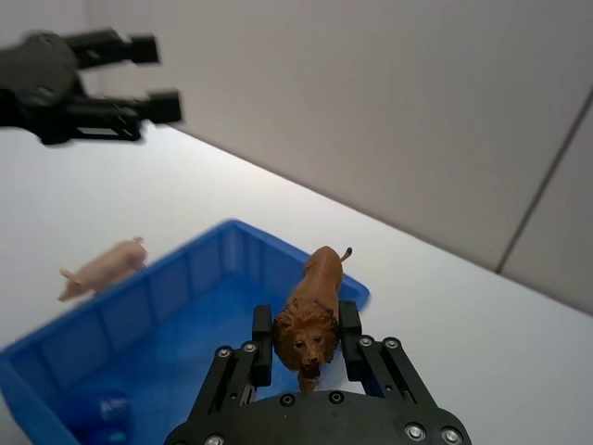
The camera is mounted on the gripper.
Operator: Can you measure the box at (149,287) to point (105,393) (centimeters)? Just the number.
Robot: 9.5
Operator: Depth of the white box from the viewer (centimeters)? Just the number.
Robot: not in this picture
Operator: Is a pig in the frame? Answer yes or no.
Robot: yes
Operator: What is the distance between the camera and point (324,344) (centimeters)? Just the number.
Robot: 15.7
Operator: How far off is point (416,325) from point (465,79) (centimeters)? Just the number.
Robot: 28.5
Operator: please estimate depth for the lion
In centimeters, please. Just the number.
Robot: 16.2
